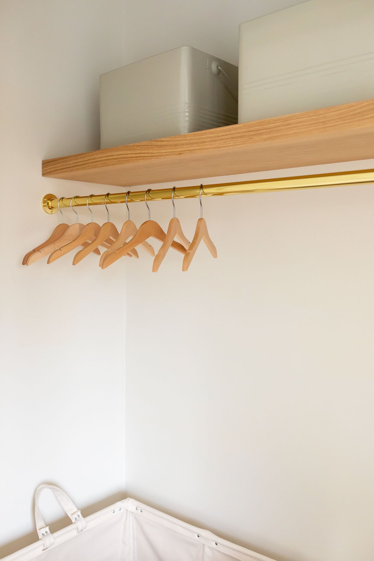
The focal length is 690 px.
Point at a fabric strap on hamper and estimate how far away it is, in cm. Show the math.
Pixel: (66, 507)
Endpoints: (46, 549), (61, 490)
Size in the image = √((61 − 46)² + (549 − 490)²) = 61 px
Physical size ≈ 19.6 cm
Distance from the camera = focal length × physical size ÷ size in the image = 690 × 19.6 ÷ 61 = 221.7 cm
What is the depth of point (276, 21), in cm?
168.4
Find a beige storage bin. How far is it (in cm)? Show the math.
Pixel: (166, 97)
Endpoints: (100, 112), (237, 81)
Size in the image = √((237 − 100)² + (112 − 81)²) = 140 px
Physical size ≈ 39.8 cm
Distance from the camera = focal length × physical size ÷ size in the image = 690 × 39.8 ÷ 140 = 196.2 cm
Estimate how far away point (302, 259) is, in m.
2.037
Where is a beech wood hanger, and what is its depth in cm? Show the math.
Pixel: (198, 238)
Endpoints: (186, 270), (202, 184)
Size in the image = √((202 − 186)² + (270 − 184)²) = 87 px
Physical size ≈ 23.4 cm
Distance from the camera = focal length × physical size ÷ size in the image = 690 × 23.4 ÷ 87 = 185.6 cm
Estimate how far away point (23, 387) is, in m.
2.178
